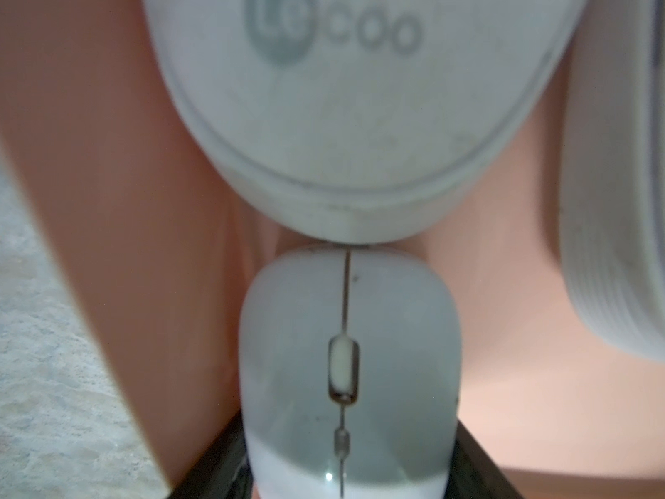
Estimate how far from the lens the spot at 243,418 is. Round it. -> approximately 7 centimetres
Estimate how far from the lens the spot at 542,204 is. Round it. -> approximately 6 centimetres
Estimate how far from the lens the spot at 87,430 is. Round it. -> approximately 15 centimetres
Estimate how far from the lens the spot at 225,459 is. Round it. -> approximately 7 centimetres
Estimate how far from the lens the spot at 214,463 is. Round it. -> approximately 7 centimetres
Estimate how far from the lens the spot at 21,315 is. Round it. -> approximately 12 centimetres
